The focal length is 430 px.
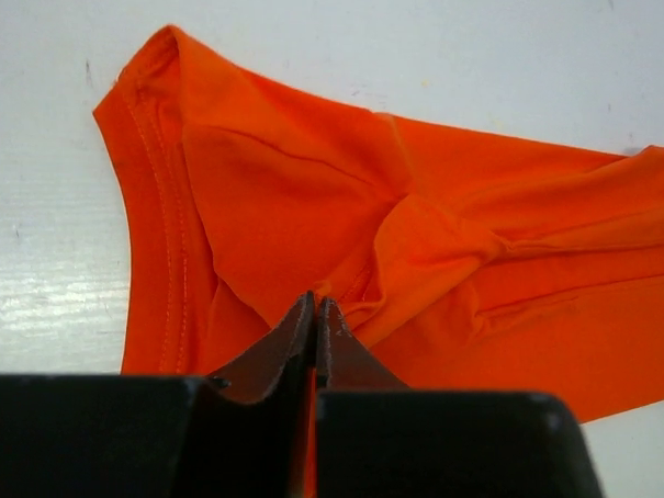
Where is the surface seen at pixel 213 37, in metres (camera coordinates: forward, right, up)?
(0.269, -0.074, 0.132)

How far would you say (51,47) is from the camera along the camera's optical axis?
231 millimetres

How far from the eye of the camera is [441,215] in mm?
289

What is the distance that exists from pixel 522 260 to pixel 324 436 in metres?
0.327

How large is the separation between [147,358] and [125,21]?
0.632 feet

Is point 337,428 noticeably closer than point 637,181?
Yes

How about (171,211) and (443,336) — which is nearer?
(171,211)

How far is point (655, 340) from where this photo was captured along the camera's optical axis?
360 millimetres

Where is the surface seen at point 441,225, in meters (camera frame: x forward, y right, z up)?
(0.286, 0.073, 0.016)

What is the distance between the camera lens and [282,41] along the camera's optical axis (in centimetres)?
28.8

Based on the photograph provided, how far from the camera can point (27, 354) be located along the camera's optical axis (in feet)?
0.648

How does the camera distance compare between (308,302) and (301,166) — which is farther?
(301,166)

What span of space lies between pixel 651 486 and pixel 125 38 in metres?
0.487

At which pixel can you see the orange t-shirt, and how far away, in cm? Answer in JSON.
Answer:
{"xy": [426, 241], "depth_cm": 27.8}

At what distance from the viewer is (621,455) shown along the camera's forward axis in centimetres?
32.4

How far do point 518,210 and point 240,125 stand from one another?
0.219 meters

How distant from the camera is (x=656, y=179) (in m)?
0.409

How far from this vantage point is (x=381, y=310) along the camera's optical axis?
0.830ft
